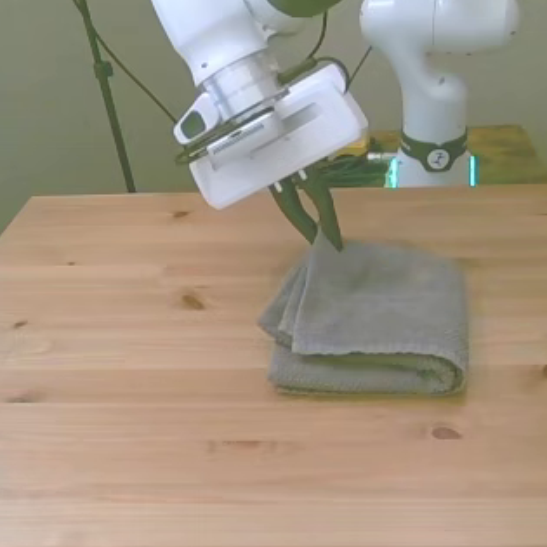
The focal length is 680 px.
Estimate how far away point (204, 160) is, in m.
0.75
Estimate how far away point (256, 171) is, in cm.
73.4
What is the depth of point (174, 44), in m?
0.69
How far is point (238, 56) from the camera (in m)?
0.68
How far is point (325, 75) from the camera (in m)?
0.69
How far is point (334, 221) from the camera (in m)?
0.75
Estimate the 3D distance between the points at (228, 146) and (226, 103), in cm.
6.0
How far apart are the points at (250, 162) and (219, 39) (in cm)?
13.1
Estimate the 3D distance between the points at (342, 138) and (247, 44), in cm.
13.3
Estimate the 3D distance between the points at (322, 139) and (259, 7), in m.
0.15
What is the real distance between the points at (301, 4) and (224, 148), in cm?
17.8
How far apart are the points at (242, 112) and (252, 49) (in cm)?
6.3
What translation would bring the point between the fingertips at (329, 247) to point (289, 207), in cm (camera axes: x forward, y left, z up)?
-1.6, 4.3, 4.4
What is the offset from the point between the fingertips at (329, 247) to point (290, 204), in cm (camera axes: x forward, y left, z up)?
-1.8, 4.1, 4.7
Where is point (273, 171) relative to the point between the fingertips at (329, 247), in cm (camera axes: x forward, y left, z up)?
-3.4, 5.9, 8.2
